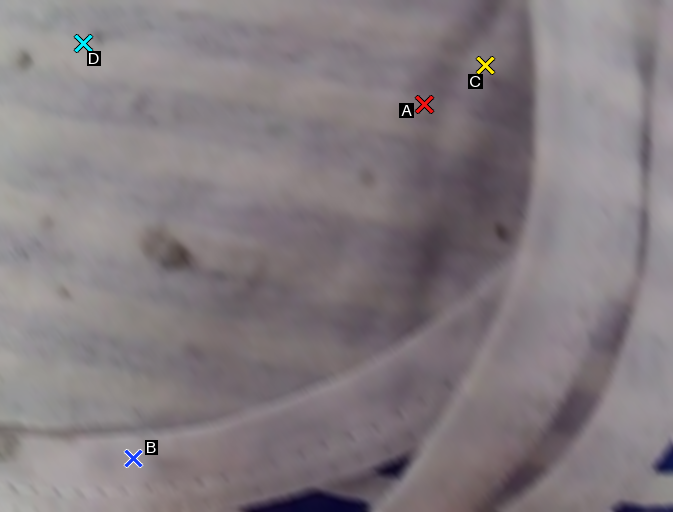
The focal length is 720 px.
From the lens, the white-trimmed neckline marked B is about 8.1 centimeters away.
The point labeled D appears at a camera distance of 7.6 centimeters.
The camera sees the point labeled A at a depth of 7.7 centimeters.
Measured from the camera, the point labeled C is 7.6 centimeters away.
